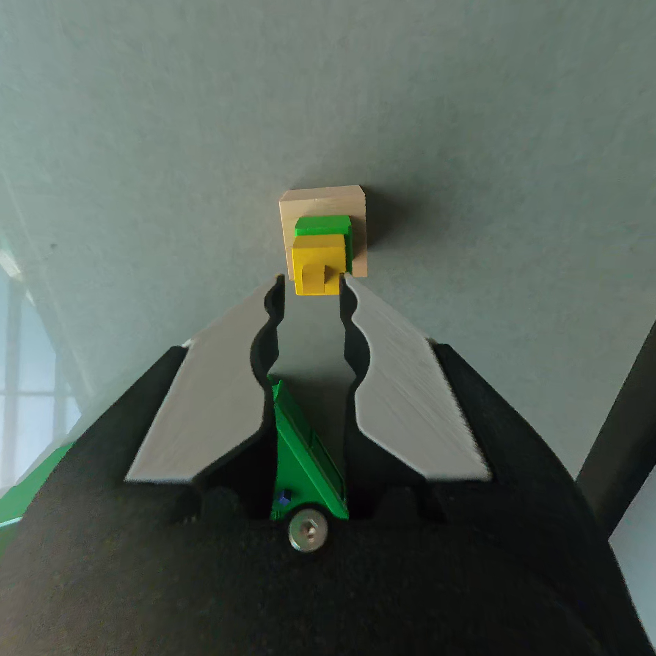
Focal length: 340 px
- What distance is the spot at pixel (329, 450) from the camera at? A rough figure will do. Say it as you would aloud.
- Thirty-seven centimetres.
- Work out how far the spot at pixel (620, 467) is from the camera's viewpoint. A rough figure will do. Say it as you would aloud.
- One hundred eighty-five centimetres.
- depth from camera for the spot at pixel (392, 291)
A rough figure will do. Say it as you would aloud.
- Twenty-eight centimetres.
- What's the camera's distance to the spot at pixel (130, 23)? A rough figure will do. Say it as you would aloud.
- Nineteen centimetres.
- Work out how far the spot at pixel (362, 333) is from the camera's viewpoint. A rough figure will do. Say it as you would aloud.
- Ten centimetres.
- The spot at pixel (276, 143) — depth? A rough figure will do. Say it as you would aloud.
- Twenty-three centimetres.
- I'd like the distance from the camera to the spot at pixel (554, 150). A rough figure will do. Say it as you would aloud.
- Twenty-three centimetres.
